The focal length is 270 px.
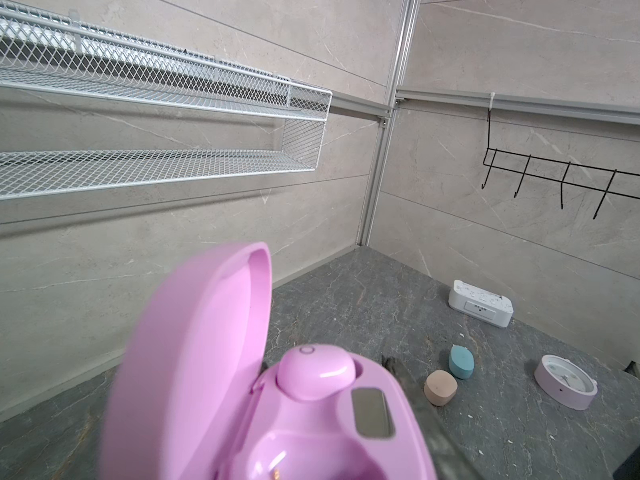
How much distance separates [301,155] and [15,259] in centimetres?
41.0

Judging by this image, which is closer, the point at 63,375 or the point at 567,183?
the point at 63,375

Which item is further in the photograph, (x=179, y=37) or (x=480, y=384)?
(x=480, y=384)

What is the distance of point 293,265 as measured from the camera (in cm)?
74.2

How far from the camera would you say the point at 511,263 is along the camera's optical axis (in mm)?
720

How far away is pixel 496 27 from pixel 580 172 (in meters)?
0.39

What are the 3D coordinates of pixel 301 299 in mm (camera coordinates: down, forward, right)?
(127, 630, -42)

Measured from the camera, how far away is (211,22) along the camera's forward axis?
38.7 cm

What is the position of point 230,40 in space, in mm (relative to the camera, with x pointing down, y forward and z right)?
(-295, 416, -140)

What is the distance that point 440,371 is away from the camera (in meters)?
0.47

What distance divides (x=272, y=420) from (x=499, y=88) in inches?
33.58

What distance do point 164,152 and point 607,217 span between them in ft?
2.94

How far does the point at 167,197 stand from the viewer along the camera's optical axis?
17.14 inches

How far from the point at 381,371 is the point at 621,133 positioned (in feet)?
2.67

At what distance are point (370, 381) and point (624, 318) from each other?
879mm

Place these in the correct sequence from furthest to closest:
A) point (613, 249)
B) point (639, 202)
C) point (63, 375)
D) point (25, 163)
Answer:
point (613, 249) > point (639, 202) > point (63, 375) > point (25, 163)

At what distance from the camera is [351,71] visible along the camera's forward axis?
2.124 feet

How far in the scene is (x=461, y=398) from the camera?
0.46 metres

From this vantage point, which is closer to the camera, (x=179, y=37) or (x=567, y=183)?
(x=179, y=37)

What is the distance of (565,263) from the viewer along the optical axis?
2.108ft

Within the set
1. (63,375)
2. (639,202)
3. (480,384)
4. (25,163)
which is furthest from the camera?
(639,202)

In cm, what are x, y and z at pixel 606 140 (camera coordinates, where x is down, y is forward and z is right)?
(-20.3, 55.1, 62.7)

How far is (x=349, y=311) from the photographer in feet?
2.03
